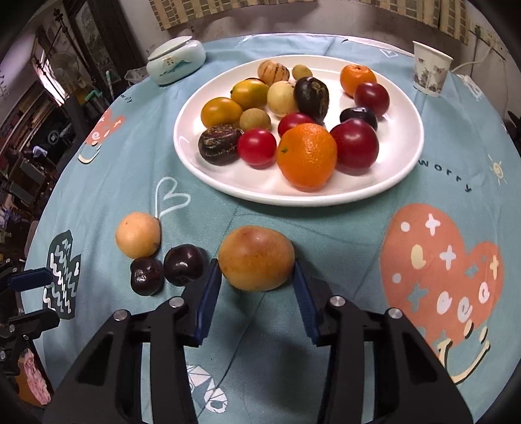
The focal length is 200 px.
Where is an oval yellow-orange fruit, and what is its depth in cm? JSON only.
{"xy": [256, 258], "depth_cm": 10.0}
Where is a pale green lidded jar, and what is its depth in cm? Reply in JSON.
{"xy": [176, 60], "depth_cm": 28.7}
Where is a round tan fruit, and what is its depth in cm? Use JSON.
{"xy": [138, 235], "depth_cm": 14.0}
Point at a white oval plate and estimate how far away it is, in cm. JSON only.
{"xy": [404, 163], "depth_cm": 11.3}
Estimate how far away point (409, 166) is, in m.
0.107
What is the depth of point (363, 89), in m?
0.150
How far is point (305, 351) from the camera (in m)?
0.102
